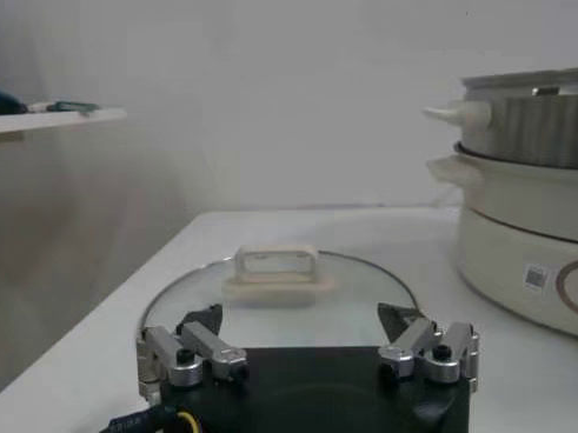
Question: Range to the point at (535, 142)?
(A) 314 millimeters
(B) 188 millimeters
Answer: A

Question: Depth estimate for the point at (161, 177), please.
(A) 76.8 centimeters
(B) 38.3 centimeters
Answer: A

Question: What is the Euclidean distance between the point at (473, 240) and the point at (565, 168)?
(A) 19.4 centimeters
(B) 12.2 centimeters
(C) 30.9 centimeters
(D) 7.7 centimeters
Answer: B

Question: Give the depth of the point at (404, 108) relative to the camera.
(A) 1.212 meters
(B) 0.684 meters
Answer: B

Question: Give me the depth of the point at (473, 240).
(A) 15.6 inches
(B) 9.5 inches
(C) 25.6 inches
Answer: A

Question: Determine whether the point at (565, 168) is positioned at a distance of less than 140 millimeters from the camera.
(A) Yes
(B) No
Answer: B

